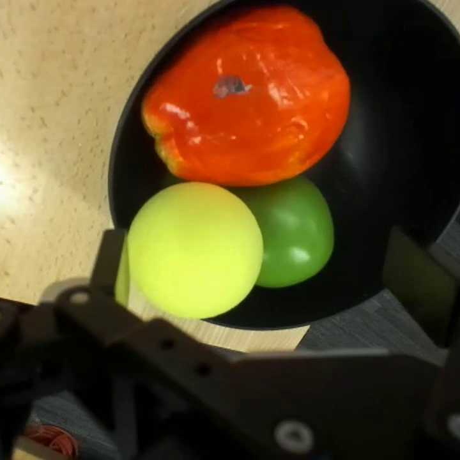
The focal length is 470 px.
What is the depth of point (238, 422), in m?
0.07
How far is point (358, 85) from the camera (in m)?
0.24
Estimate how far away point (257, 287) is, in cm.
26.8
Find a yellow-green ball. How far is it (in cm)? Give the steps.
Position in the image: (193, 238)
Edges: (194, 183), (194, 317)
Size in pixels = 317 - 183 = 134 px
Real size ≈ 5.6 cm
Distance = focal length · real size / size in pixels = 470 · 5.6 / 134 = 19.6 cm
